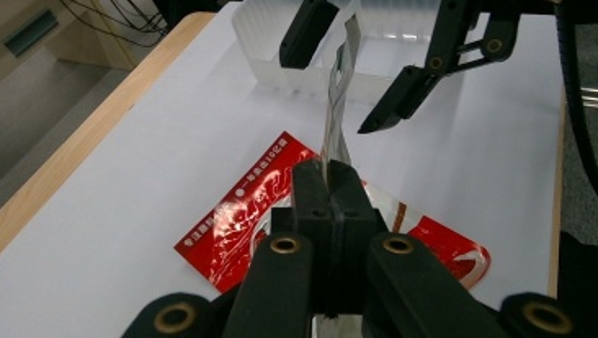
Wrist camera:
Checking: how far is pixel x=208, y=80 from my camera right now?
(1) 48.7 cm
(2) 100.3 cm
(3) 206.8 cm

1

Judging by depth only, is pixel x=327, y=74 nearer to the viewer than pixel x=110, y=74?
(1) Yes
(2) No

1

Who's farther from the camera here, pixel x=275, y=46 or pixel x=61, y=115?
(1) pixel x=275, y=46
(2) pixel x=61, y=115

2

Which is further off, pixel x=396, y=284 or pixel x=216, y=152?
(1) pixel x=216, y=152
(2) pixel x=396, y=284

1

